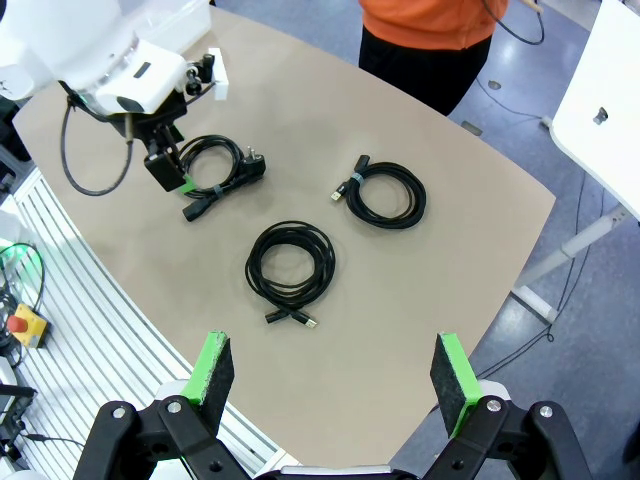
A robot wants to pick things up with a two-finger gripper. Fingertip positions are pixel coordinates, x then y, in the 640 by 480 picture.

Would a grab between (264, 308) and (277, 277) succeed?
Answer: Yes

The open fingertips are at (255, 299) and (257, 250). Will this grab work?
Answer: No

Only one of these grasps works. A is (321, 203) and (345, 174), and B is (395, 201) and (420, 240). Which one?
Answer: B

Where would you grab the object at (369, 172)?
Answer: [[346, 218], [369, 188]]

